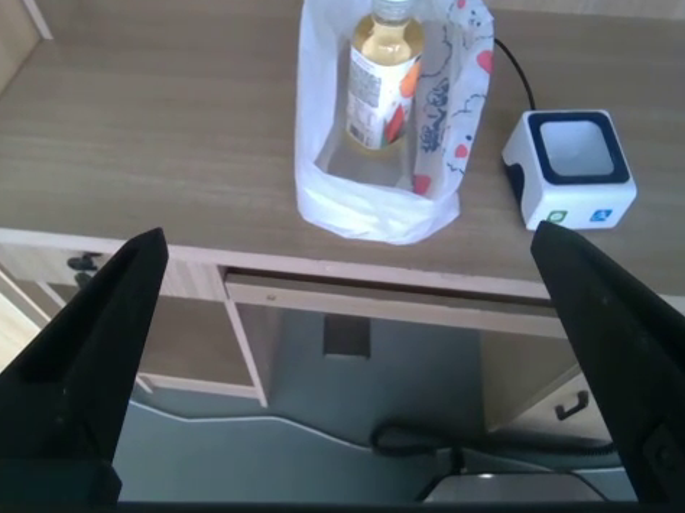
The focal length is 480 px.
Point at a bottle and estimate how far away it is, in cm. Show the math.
Position in the image: (388, 41)
Endpoints: (350, 70), (418, 78)
Span in pixels = √((418 - 350)² + (78 - 70)²) = 68 px
Actual span ≈ 6.5 cm
Distance from the camera = focal length × actual span / span in pixels = 480 × 6.5 / 68 = 45.9 cm
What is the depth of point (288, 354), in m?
1.123
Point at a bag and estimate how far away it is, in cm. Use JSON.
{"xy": [369, 211], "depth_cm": 40.2}
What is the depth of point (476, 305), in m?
0.535
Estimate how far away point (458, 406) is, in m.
1.051
